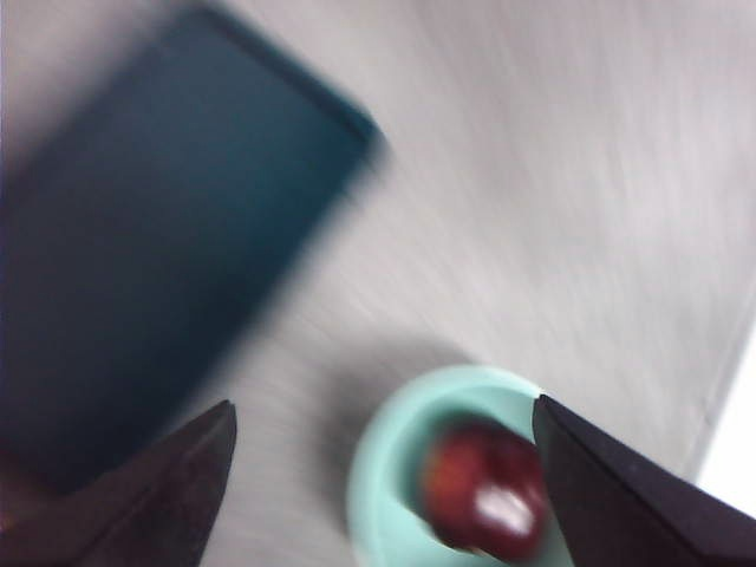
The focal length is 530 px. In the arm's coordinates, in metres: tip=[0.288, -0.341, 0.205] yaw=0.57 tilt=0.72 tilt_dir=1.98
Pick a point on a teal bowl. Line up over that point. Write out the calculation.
Teal bowl: pixel (390, 536)
Spot straight below the gripper: (344, 452)
Offset right in the image ≈ 0.023 m
Offset up in the image ≈ -0.041 m
Image right, in the arm's axes = (cos(yaw), sin(yaw)) = (cos(0.57), sin(0.57)) = (0.842, 0.540)
Image up, in the arm's axes = (-sin(yaw), cos(yaw)) = (-0.540, 0.842)
Move = offset right × image right + offset up × image up = 0.023 × (0.842, 0.540) + (-0.041) × (-0.540, 0.842) = (0.042, -0.022) m
New position = tip + move = (0.288, -0.341) + (0.042, -0.022) = (0.330, -0.363) m
Distance to move = √(0.042² + (-0.022)²) = 0.047 m
Lined up before moving (within 0.02 m)? 0.047 ≥ 0.02, so no
